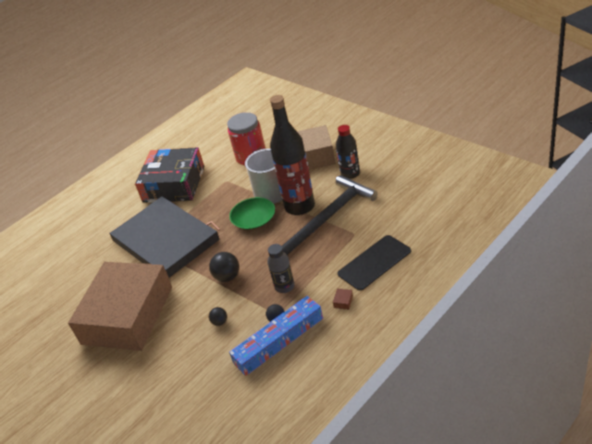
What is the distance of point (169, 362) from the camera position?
1411 mm

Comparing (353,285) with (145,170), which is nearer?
(353,285)

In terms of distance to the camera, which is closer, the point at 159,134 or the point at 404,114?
the point at 159,134

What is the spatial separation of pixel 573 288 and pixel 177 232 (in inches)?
36.05

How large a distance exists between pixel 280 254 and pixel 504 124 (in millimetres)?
2164

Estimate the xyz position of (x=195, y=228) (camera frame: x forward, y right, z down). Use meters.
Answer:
(1.661, -0.235, 0.014)

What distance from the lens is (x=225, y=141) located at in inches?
77.07

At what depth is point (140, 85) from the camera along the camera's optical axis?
13.619 ft

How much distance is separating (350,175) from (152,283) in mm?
559

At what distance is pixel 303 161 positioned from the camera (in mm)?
1593

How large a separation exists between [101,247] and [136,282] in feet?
0.869

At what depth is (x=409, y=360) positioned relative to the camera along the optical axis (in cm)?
106.2

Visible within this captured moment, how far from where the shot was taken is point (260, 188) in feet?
5.565

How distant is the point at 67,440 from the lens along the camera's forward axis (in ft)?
4.308

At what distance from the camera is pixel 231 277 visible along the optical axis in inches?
59.95

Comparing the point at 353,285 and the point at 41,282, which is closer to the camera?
the point at 353,285

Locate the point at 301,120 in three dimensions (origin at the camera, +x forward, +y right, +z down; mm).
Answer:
(1973, 14, -282)
